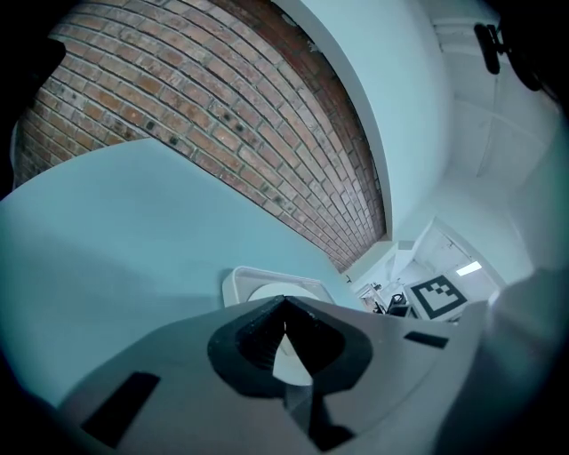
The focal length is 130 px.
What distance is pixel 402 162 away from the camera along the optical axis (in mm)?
671

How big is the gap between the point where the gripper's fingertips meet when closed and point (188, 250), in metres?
0.165

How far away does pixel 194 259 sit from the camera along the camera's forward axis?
0.172 m

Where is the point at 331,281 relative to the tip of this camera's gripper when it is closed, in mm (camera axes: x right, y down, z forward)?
(212, 193, 478)

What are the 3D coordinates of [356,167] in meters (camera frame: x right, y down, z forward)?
(0.448, -0.384, 0.739)

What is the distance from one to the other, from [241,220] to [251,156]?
0.975 feet

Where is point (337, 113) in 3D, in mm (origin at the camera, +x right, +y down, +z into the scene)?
(254, -554, 501)

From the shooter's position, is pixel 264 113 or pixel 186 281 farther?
pixel 264 113

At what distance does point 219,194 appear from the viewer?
1.337 feet

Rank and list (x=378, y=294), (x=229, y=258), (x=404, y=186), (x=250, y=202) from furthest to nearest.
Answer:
(x=378, y=294)
(x=404, y=186)
(x=250, y=202)
(x=229, y=258)

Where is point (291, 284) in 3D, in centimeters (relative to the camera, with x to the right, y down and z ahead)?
(1.4, 11.7, 26.8)

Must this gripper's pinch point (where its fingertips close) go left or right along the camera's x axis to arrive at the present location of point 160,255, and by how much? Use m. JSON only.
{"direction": "left", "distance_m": 0.163}

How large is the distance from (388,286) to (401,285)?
22.54 inches

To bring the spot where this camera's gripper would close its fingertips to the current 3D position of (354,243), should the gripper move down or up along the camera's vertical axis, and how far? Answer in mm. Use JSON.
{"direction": "down", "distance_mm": 109}

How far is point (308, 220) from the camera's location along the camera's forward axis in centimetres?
85.2

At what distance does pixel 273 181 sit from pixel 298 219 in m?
0.291

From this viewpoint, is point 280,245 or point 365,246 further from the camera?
point 365,246

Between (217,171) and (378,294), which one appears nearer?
(217,171)

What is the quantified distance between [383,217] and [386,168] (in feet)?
2.654

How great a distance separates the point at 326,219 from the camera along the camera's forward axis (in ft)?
3.020

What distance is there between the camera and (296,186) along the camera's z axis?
670 mm

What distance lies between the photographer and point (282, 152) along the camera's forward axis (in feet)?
1.775

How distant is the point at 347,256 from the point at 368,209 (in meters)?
0.629

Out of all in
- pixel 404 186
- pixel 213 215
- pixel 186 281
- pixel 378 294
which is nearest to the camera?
pixel 186 281

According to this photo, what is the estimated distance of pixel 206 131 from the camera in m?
0.383

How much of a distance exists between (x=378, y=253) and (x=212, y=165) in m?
1.944

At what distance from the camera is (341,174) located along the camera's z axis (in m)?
0.734
